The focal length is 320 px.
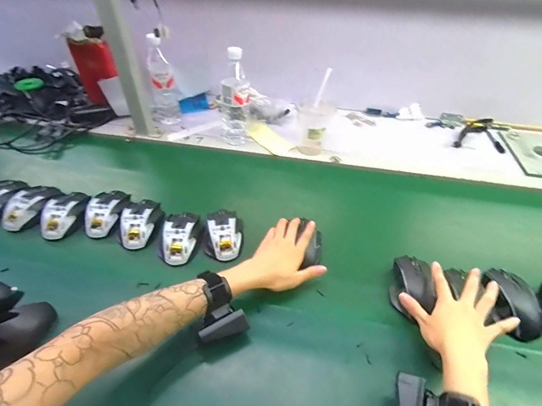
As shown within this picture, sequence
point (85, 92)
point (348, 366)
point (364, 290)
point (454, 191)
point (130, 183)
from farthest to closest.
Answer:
point (85, 92)
point (130, 183)
point (454, 191)
point (364, 290)
point (348, 366)

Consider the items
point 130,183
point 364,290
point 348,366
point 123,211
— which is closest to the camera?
point 348,366

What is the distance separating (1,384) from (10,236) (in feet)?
1.429

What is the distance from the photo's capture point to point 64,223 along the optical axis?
608 millimetres

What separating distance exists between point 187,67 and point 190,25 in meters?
0.137

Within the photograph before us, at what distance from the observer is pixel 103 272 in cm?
56.5

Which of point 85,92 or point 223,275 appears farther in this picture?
point 85,92

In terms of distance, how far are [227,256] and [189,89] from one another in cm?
61.1

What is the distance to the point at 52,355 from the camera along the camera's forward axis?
1.032 ft

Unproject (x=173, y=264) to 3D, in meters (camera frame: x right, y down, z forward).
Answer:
(-0.175, 0.110, 0.568)

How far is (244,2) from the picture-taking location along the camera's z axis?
2.489 ft

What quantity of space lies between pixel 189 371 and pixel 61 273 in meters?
0.306

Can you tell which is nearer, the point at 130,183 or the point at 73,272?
the point at 73,272

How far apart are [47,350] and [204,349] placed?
0.622 ft

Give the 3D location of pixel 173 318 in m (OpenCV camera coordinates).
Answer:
(-0.123, 0.144, 0.398)

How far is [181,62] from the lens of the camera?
2.846ft

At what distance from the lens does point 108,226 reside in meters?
0.615

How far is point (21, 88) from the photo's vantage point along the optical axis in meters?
0.954

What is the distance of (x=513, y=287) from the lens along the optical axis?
0.512 m

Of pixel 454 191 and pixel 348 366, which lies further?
pixel 454 191

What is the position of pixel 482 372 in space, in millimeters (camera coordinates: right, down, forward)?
(244, 195, 366)

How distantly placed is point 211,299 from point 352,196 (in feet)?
1.509

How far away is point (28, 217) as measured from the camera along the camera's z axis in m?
0.614
